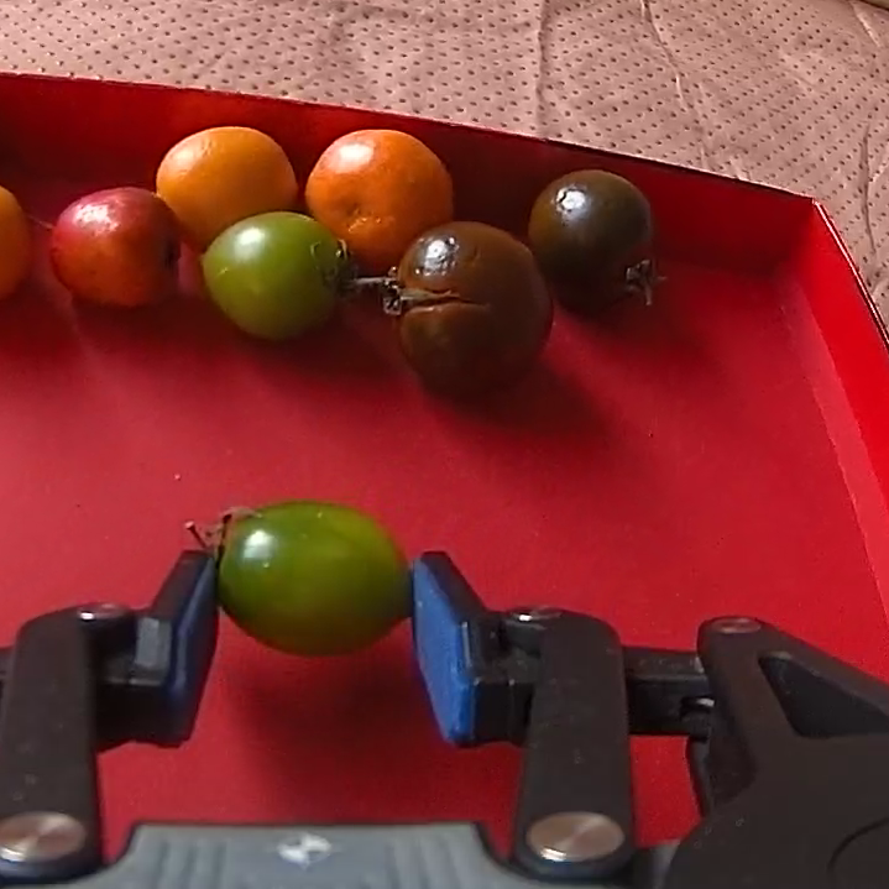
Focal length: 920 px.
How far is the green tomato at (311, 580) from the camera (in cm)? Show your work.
Real span ≈ 2.7 cm
Edges: (282, 503), (340, 655)
Span in pixels = sqrt((340 - 282)^2 + (655 - 503)^2) = 163 px
Distance = focal length * real span / span in pixels = 920 * 2.7 / 163 = 15.2 cm
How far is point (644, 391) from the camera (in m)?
0.234
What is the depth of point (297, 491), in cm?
20.3
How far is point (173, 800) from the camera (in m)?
0.154
